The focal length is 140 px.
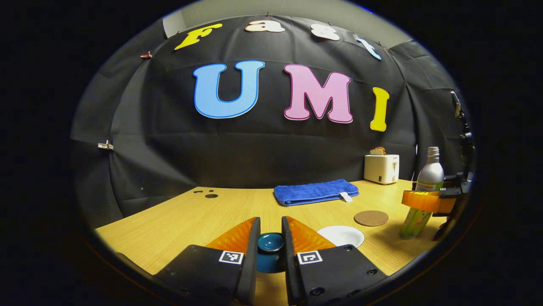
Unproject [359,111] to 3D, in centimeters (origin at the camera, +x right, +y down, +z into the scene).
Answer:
(47.9, -27.8, 58.1)

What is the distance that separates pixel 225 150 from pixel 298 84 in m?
0.48

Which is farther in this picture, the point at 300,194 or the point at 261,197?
the point at 261,197

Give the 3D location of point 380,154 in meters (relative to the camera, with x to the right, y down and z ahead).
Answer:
(0.603, -0.013, 0.562)

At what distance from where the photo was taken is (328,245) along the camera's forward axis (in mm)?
74

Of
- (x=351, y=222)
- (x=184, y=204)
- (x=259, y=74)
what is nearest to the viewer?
(x=351, y=222)

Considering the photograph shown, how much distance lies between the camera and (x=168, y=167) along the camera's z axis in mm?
554

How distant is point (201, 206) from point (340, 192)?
51.8cm

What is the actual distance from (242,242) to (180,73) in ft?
2.56

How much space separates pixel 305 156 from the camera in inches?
24.68

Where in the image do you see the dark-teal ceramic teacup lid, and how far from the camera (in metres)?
(270, 242), 0.099 metres

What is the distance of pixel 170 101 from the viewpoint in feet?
1.56

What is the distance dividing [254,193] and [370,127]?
2.454ft

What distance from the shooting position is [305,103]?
0.56 meters

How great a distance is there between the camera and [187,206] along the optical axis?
368mm

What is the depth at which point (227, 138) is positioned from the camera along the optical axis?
570 millimetres

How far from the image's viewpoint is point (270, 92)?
533 mm

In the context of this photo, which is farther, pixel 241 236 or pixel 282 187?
pixel 282 187
